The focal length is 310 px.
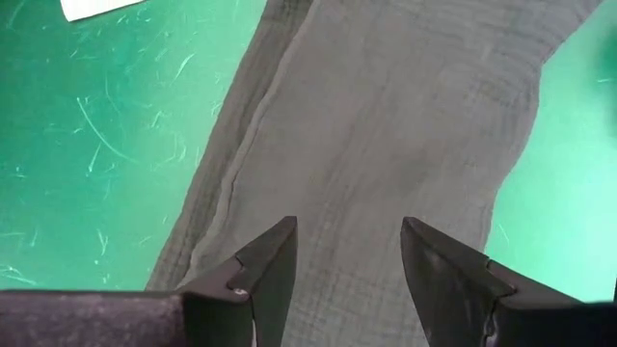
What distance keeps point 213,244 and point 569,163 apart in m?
0.234

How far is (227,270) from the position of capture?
6.7 centimetres

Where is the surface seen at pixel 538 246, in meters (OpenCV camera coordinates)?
(0.143, 0.044, 0.195)

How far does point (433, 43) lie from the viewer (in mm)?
200

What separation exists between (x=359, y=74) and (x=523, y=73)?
0.332 feet

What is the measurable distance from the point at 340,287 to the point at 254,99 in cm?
12.8

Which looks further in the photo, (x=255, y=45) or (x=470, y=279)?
(x=255, y=45)

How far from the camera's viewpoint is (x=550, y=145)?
20.3cm

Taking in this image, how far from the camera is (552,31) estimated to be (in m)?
0.191

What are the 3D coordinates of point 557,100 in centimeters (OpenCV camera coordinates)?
(16.5, -5.1, 20.6)

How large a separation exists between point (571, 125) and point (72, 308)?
0.265 m

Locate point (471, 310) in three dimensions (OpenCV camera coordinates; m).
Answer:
(0.033, 0.027, 0.063)

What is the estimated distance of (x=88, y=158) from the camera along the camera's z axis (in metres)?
0.217

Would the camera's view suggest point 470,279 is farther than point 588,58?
No

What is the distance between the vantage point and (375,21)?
0.676 feet

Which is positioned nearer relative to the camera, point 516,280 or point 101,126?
point 516,280

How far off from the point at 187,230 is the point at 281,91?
0.108 metres

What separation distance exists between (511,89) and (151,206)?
245mm

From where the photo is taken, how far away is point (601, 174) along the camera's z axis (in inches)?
7.83

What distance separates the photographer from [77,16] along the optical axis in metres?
0.231

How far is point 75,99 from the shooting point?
8.77 inches
